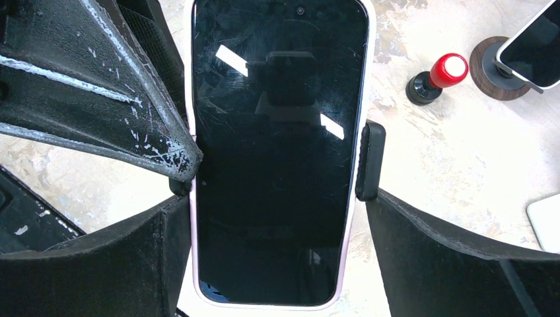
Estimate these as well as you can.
### Tell me the distance from the viewpoint to the phone. (in centimeters) Reply in plain English.
About 12.3cm from the camera.

### In the photo, does the red-topped knob appear to the left of the hand?
nope

### How far does the arm still need to advance before the fingertips are even with the red-topped knob (centimeters)? Reply in plain English.
Approx. 19.3cm.

